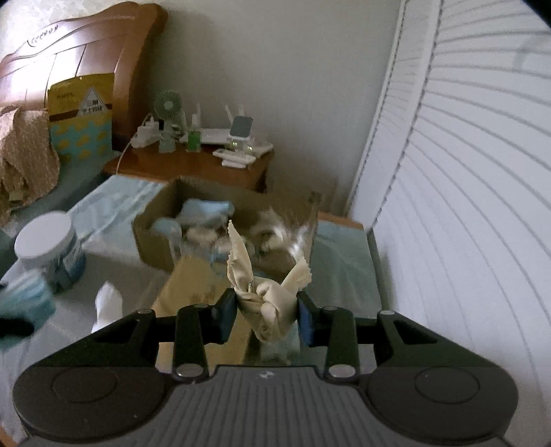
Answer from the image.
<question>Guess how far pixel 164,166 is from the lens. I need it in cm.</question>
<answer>70.9cm</answer>
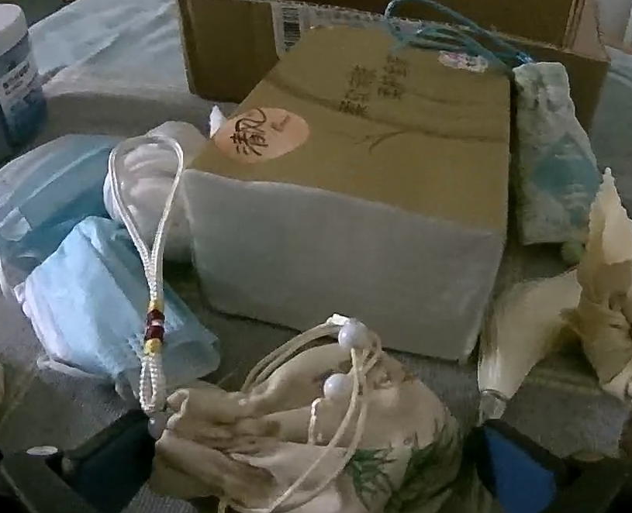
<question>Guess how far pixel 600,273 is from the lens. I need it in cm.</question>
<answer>16.7cm</answer>
